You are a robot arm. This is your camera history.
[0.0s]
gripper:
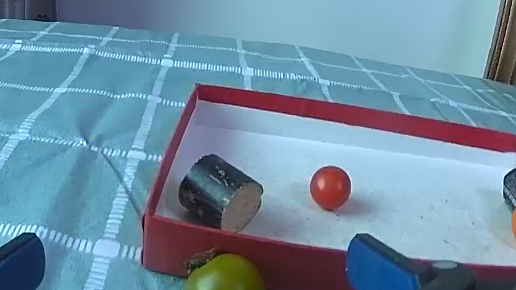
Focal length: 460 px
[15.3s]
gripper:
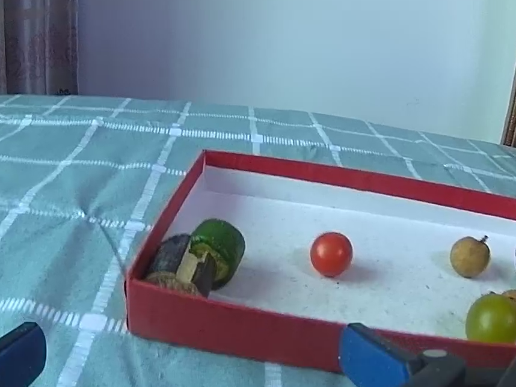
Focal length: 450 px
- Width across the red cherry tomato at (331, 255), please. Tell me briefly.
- Around 1.1 inches across.
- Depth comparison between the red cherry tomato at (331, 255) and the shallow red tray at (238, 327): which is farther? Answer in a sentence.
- That's the red cherry tomato.
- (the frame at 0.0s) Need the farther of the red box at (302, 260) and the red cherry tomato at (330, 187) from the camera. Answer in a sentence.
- The red cherry tomato is the farther one.
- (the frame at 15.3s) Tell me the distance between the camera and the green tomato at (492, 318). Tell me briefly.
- 7.6 inches, roughly.
